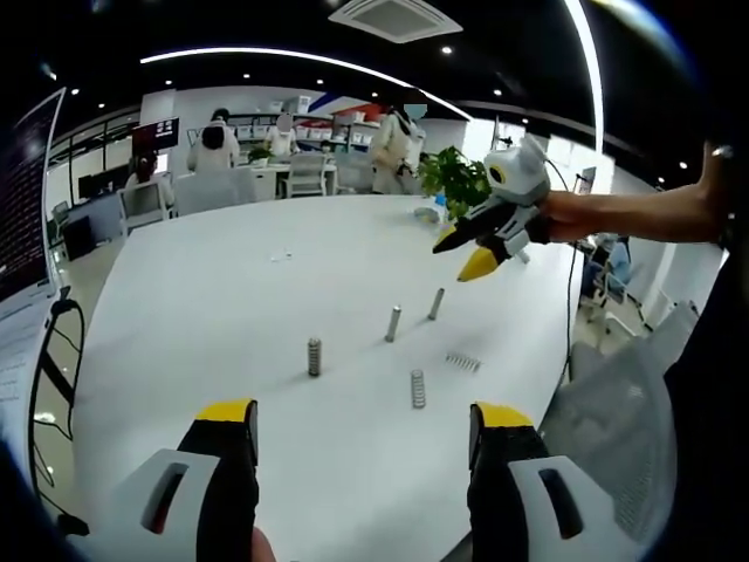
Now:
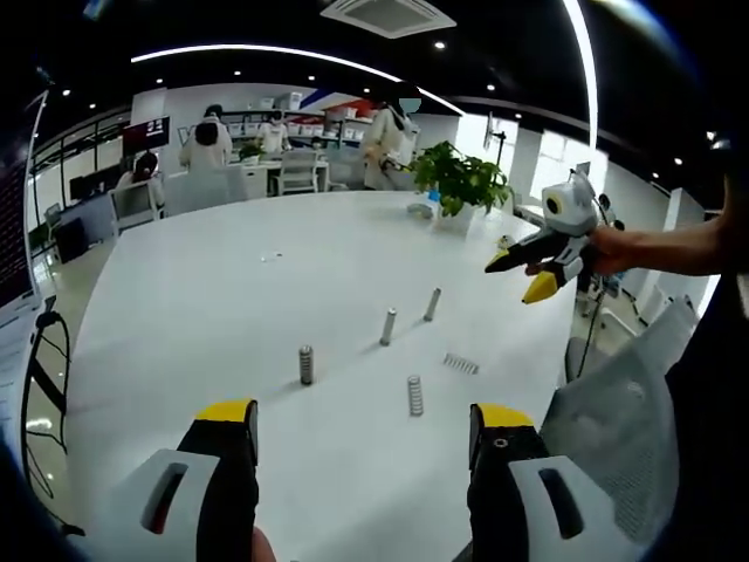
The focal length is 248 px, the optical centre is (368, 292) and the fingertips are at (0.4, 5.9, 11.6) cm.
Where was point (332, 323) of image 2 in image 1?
[340, 320]
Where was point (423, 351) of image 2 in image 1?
[426, 348]
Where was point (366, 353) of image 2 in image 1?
[372, 348]
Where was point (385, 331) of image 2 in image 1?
[390, 328]
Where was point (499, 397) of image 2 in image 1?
[499, 397]
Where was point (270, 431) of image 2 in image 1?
[277, 422]
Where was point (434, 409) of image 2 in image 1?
[436, 402]
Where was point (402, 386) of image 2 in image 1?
[405, 381]
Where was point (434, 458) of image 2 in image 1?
[436, 455]
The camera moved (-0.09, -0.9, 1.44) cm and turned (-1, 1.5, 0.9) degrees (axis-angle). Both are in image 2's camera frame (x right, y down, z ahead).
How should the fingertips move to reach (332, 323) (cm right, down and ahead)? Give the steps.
In image 1: (340, 320)
Lens distortion: small
Corrected for the turn = (340, 320) rotated by (1, -1.5, -0.9) degrees = (334, 316)
Parallax in y = 316 - 323 = -7 px, too small to triangulate
Depth by eye ≈ 36.9 cm
Right of the camera ≈ -5.4 cm
Down from the camera ≈ 4.8 cm
From the fingertips = (right, down, depth) - fingertips = (-5.4, 4.8, 36.9) - (0.4, 5.9, 11.6) = (-5.8, -1.1, 25.3) cm
Would closing now pinch that exact spot? no
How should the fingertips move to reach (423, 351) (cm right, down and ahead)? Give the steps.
In image 1: (426, 348)
Lens distortion: small
Corrected for the turn = (426, 348) rotated by (1, -1.5, -0.9) degrees = (420, 342)
Parallax in y = 342 - 351 = -9 px, too small to triangulate
Depth by eye ≈ 34.2 cm
Right of the camera ≈ 7.8 cm
Down from the camera ≈ 8.5 cm
From the fingertips = (right, down, depth) - fingertips = (7.8, 8.5, 34.2) - (0.4, 5.9, 11.6) = (7.4, 2.6, 22.6) cm
Would closing now pinch that exact spot? no
